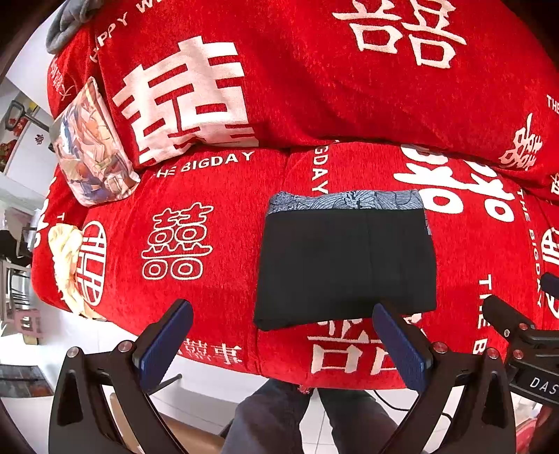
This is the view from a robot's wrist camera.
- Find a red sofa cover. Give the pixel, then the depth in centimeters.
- (x=217, y=279), 40.3 cm
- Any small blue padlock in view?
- Nope
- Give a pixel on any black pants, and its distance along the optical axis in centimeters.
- (x=346, y=265), 29.5 cm
